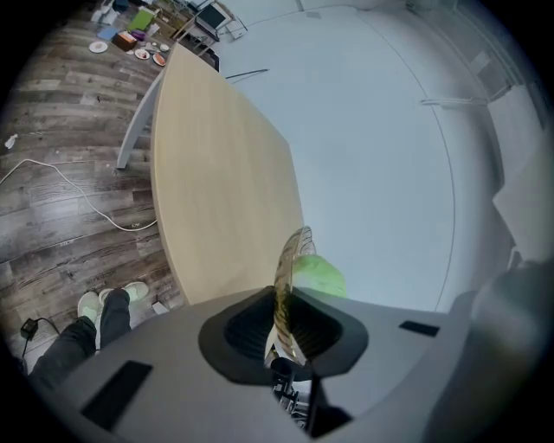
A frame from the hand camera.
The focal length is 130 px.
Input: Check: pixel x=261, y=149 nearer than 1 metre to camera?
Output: yes
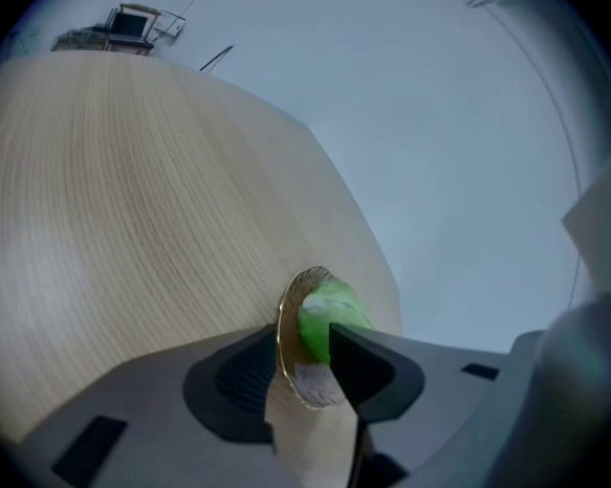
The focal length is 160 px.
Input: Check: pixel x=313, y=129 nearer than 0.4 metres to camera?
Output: no
